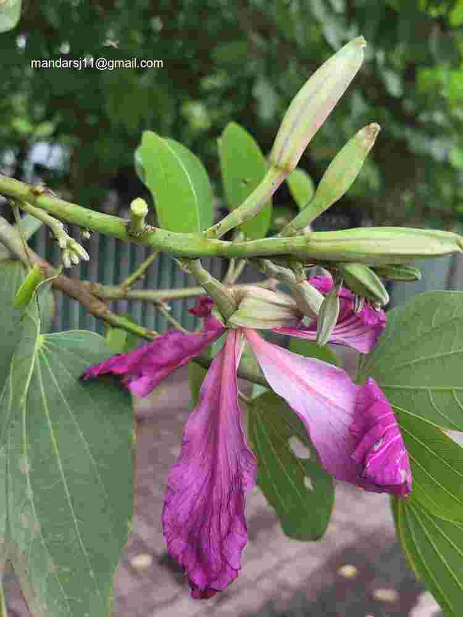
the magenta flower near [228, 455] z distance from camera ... 0.243 m.
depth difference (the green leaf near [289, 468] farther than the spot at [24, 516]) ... 0.059 m.
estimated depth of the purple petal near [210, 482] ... 0.241 m.
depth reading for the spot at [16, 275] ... 0.289 m.
